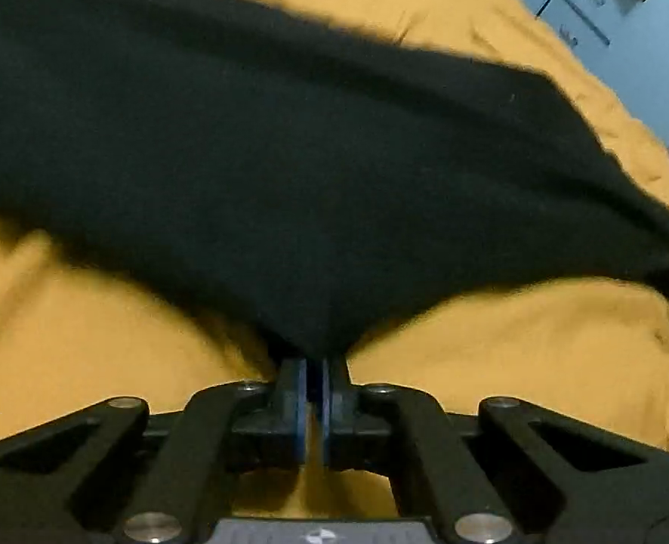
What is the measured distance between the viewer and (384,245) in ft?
0.64

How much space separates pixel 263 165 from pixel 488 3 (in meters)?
0.57

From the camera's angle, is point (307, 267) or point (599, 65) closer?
point (307, 267)

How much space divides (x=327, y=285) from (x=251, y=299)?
27mm

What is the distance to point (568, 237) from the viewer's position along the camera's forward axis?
252mm

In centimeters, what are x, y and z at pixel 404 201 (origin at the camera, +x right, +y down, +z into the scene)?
(2.6, -2.6, 20.9)

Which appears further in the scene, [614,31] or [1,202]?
[614,31]

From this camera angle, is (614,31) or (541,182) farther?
(614,31)

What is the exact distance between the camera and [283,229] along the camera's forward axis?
0.17 metres

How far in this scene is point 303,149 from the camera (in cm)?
19.9

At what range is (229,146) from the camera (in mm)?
182

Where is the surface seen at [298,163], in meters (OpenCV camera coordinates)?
(-0.012, -0.037, 0.193)

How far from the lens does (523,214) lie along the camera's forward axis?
24.0cm

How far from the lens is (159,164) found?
166 millimetres

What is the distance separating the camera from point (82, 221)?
152mm

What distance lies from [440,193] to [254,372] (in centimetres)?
10.8

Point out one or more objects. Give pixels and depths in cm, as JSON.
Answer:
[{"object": "pants", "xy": [204, 149], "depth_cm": 17.7}]

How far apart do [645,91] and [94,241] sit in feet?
6.04
